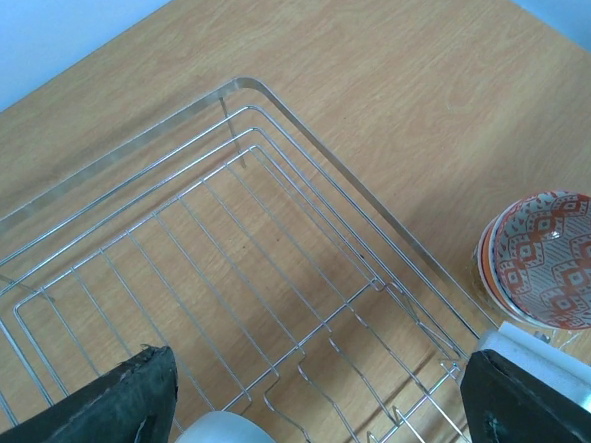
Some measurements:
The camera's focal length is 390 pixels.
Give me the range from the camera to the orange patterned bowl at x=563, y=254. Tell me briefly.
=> 37 cm from the camera.
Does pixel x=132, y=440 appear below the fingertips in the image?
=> Yes.
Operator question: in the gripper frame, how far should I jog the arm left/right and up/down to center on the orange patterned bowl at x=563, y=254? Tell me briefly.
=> Move 23 cm right and 11 cm down.
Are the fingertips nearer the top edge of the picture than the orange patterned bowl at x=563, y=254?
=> No.
